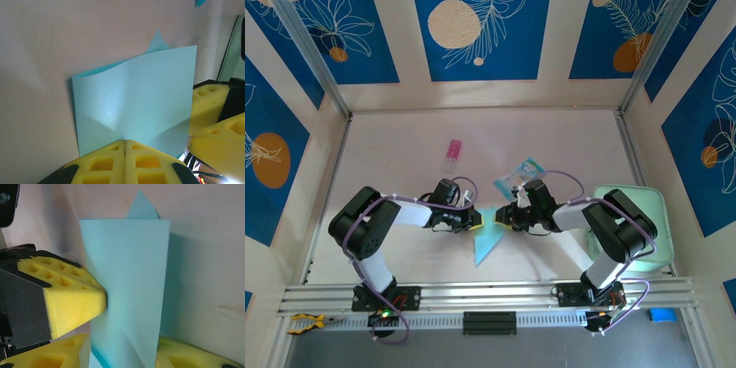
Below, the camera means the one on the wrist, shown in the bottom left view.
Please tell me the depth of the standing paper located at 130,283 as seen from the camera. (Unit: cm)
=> 10 centimeters.
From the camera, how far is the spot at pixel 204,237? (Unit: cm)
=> 7 centimeters.
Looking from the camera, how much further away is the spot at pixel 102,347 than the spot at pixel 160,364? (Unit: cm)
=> 8 centimeters.
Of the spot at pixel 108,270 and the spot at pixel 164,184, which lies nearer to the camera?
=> The spot at pixel 164,184.
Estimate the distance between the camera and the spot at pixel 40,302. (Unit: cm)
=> 11 centimeters.
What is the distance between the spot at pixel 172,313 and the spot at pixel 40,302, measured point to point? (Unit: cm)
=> 8 centimeters.
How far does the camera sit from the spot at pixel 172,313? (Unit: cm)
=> 9 centimeters.
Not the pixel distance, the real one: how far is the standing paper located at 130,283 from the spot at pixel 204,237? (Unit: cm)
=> 4 centimeters.
